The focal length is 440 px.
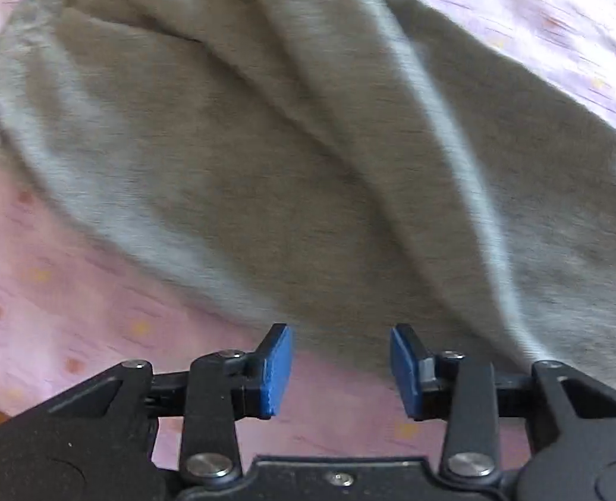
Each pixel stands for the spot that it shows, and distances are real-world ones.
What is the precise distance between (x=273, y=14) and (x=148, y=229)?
0.15 meters

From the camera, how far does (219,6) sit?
0.27 m

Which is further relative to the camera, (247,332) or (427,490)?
(247,332)

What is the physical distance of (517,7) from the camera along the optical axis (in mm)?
280

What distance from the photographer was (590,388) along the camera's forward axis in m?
0.08

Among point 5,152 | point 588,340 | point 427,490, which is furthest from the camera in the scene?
point 5,152

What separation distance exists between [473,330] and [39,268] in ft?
0.92

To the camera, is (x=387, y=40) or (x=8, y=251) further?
(x=8, y=251)

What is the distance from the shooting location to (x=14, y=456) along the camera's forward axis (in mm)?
57

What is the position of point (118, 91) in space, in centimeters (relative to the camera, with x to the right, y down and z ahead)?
(-12.6, -10.2, 25.9)

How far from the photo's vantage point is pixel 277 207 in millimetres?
250

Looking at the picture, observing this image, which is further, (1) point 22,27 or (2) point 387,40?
(1) point 22,27

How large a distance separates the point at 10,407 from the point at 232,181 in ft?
0.79

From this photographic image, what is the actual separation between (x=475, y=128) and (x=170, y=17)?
0.22m

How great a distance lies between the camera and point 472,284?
22.2 cm

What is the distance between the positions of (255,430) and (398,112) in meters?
0.20

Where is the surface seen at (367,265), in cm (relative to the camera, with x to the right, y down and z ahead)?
(3.2, 0.8, 24.3)

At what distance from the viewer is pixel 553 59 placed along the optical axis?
0.27 m

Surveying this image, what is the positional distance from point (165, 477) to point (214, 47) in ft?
0.85

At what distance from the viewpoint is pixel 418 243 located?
0.756 ft

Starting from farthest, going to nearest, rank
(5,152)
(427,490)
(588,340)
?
1. (5,152)
2. (588,340)
3. (427,490)

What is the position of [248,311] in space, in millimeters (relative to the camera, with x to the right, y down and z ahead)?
(-35, 35, 252)

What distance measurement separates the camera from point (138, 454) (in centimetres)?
6.3
